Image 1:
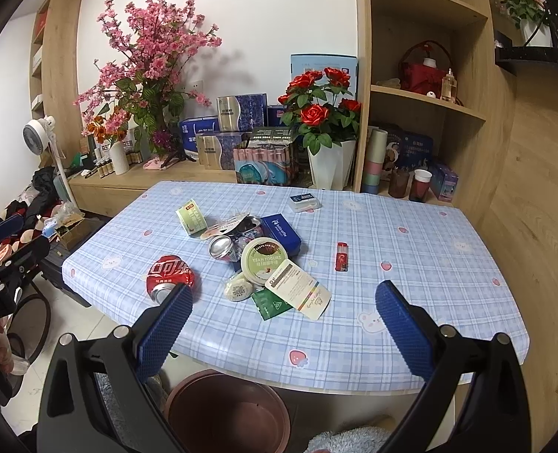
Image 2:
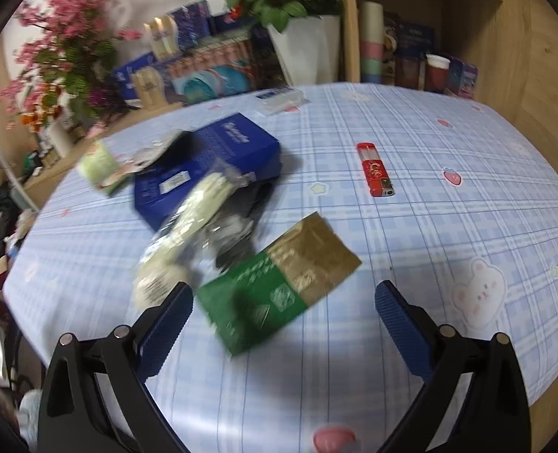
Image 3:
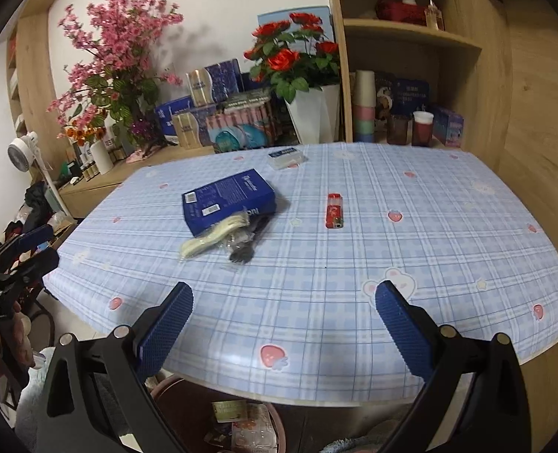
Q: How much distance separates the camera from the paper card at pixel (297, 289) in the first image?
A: 386 millimeters, roughly.
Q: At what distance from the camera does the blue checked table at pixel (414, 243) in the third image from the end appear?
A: The camera is 502 millimeters from the blue checked table at pixel (414, 243) in the third image from the end.
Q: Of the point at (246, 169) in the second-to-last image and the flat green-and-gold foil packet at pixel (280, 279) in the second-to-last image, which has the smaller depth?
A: Looks like the flat green-and-gold foil packet at pixel (280, 279) in the second-to-last image.
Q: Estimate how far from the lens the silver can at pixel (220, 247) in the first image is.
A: Estimated at 420 millimeters.
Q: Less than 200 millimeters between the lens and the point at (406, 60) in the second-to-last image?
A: no
